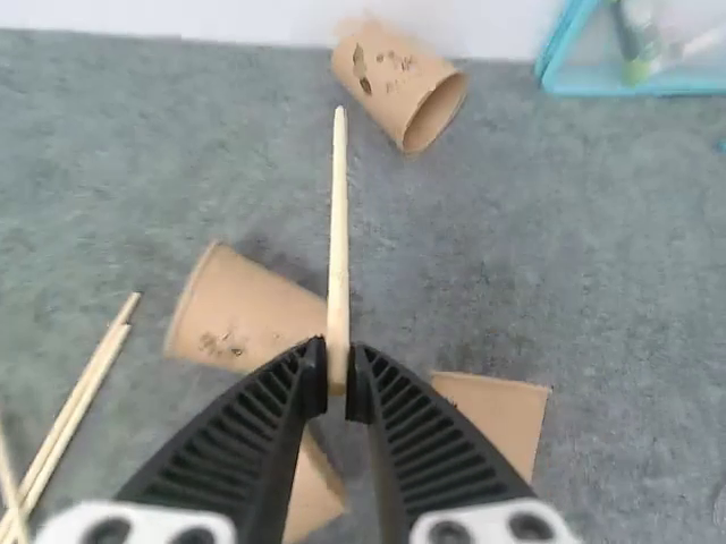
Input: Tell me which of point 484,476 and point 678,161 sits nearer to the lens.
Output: point 484,476
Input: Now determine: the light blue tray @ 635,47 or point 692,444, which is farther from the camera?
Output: the light blue tray @ 635,47
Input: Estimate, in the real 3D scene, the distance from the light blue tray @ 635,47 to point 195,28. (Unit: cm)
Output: roughly 36.6 cm
